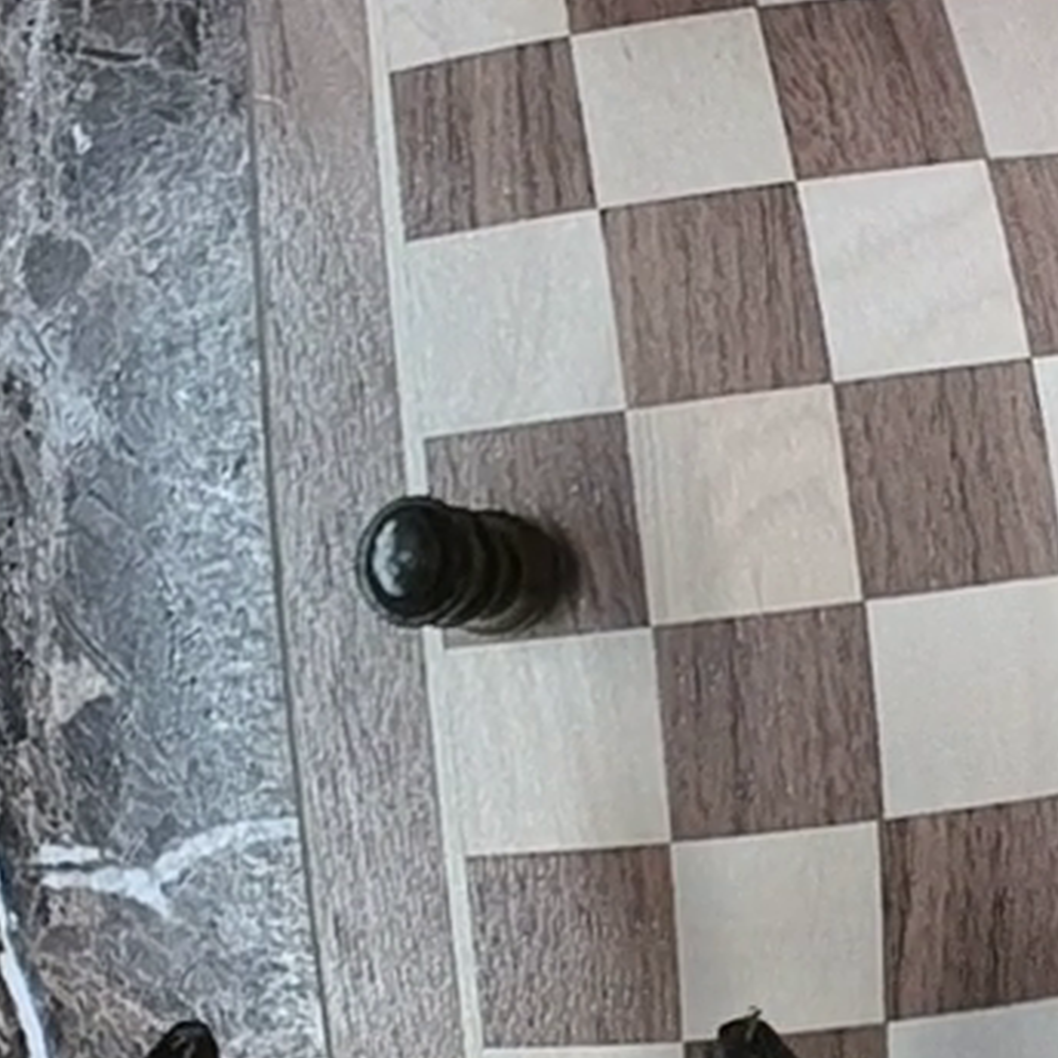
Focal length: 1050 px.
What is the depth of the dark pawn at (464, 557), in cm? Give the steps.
Physical size ≈ 1.2 cm
Edges: (459, 624), (469, 511)
Size in the image = √((469 - 459)² + (624 - 511)²) = 113 px
Distance = focal length × physical size / size in the image = 1050 × 1.2 / 113 = 11.2 cm
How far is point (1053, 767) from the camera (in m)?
0.13
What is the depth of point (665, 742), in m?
0.14
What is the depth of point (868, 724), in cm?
13.6
